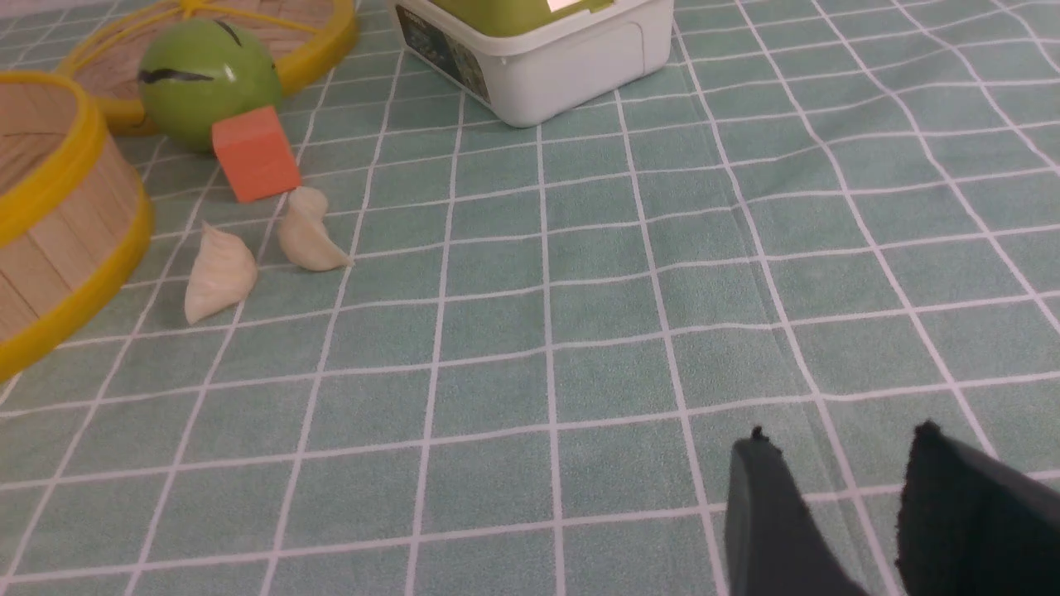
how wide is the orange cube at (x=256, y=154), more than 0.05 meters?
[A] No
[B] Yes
[A]
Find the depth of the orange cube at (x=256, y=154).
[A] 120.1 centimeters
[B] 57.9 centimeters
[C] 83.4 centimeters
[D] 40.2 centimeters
[D]
